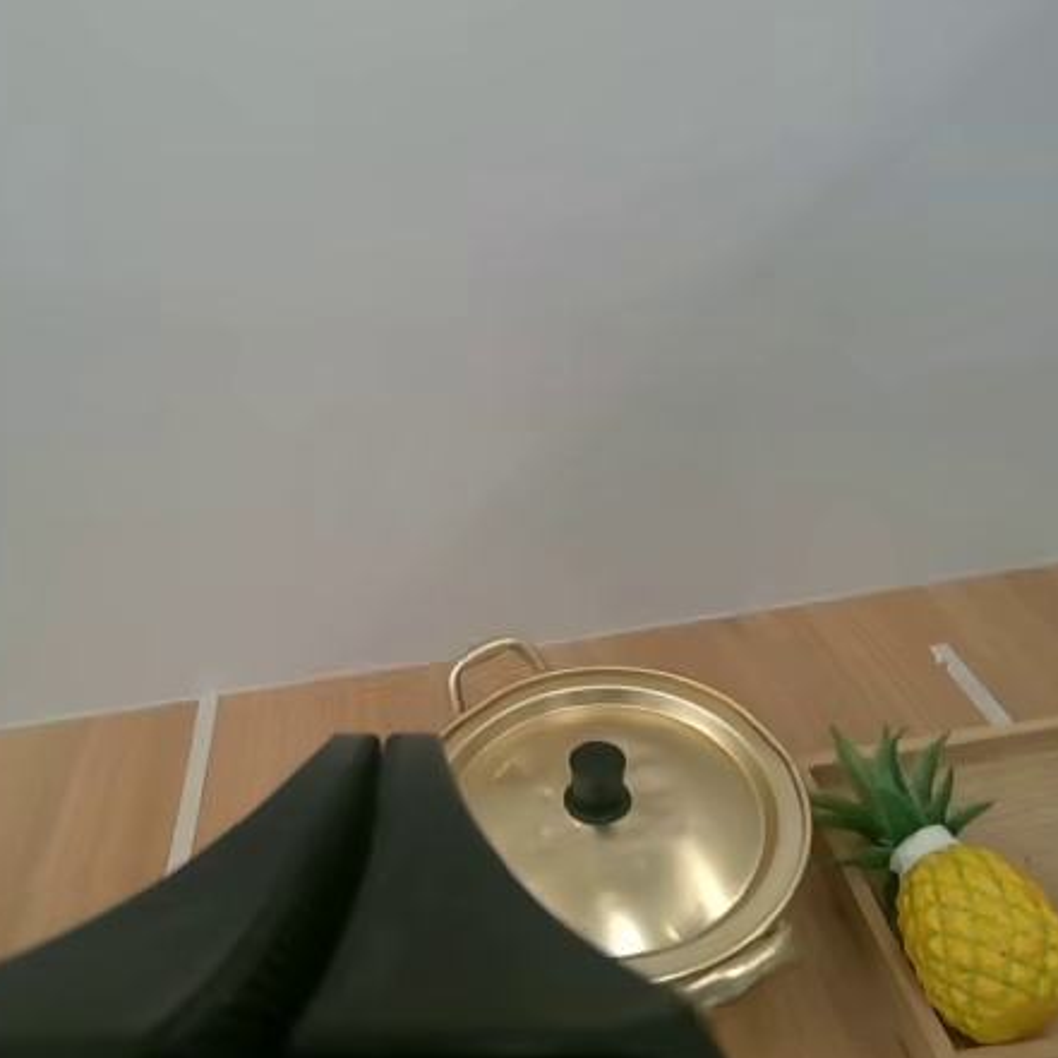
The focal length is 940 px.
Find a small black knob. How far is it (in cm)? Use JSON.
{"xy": [600, 785], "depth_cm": 37.6}
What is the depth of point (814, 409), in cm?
53.2
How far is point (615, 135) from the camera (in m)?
0.44
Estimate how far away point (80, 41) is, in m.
0.39
